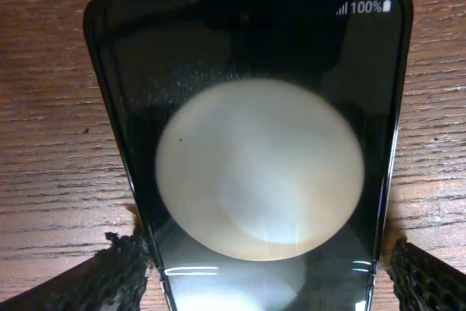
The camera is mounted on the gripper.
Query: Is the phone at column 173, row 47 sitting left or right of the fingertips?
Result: left
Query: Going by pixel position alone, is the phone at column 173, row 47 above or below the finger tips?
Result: above
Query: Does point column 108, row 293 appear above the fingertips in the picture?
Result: no
